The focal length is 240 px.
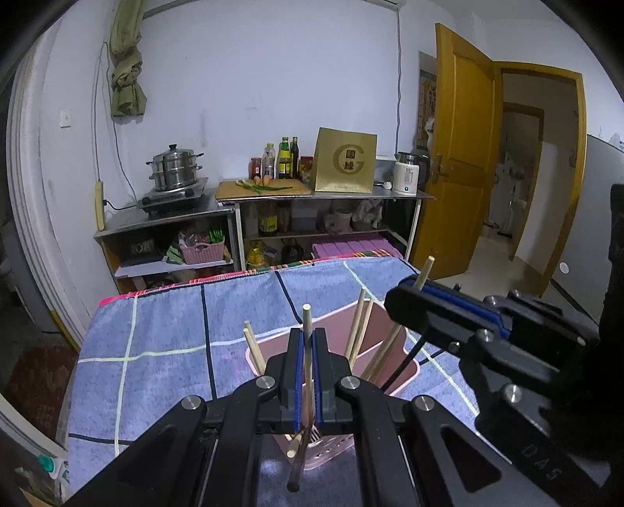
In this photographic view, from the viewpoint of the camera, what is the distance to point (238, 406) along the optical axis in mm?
66

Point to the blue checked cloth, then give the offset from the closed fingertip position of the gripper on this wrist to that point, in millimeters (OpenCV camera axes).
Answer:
(168, 335), offset (-245, 73, 225)

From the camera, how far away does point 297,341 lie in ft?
0.351

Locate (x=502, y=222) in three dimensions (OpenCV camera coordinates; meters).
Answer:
(3.154, -0.819, 2.898)

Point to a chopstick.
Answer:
(306, 323)

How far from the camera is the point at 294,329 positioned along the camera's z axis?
11.7cm

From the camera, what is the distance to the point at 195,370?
30.7cm

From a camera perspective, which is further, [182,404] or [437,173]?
[437,173]

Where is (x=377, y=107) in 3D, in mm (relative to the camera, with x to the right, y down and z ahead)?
(458, -1115, 1289)

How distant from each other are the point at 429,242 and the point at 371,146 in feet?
2.744

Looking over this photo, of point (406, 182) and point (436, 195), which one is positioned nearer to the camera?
point (406, 182)

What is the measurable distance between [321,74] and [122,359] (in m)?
1.641

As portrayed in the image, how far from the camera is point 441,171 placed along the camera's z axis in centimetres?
124.2

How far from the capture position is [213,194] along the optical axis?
114.1 cm

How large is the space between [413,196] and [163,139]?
4.923ft

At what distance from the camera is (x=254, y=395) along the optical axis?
0.072m

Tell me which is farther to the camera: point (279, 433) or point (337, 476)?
point (337, 476)

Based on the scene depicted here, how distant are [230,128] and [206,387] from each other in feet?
4.543

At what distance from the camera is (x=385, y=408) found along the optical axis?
0.064 meters
